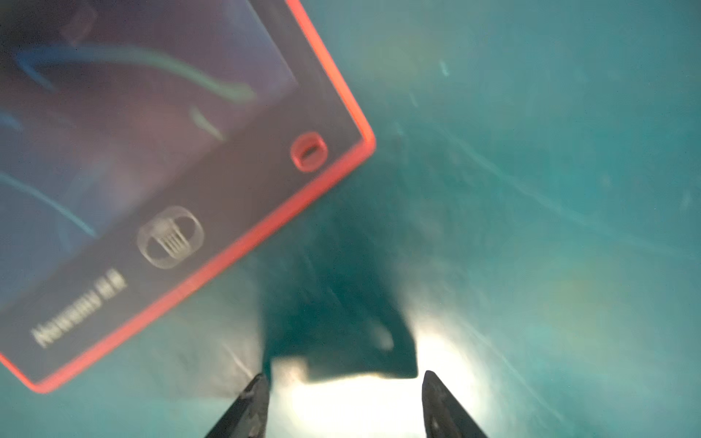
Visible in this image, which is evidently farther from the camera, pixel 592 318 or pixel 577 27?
pixel 592 318

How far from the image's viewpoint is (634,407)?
0.110 m

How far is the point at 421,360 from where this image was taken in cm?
9.8

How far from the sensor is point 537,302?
9.7cm

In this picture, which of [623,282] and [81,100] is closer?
[81,100]

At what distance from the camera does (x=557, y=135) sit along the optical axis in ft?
0.281

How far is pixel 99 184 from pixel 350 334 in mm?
97

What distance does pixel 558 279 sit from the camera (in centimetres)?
9.6

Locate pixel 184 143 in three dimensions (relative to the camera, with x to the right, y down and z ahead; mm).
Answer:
(-52, -27, 78)

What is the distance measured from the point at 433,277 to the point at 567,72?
0.079 m

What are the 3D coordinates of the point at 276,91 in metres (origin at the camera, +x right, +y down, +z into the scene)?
(-0.022, -0.042, 0.077)

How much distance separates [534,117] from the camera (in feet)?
0.275

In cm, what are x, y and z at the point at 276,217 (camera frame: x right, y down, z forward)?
(-2.4, -0.5, 8.4)

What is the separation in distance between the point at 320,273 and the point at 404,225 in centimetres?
3.4

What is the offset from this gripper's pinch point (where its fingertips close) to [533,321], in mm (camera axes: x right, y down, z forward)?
(75, -18, 3)

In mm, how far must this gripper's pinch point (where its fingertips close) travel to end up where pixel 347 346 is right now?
10

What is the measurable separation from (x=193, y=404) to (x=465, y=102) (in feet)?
0.472

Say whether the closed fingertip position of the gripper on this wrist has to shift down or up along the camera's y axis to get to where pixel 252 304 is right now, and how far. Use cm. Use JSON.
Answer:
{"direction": "up", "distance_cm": 2.6}

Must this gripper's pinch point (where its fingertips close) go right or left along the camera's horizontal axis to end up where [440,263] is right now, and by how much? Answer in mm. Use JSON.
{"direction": "right", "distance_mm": 35}

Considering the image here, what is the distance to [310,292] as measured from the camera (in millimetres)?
90

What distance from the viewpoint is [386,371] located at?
0.098 m

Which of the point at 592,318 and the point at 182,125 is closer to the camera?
the point at 182,125

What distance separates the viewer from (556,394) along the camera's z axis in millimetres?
106

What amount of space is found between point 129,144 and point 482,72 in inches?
4.54

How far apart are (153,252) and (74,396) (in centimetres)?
6.3
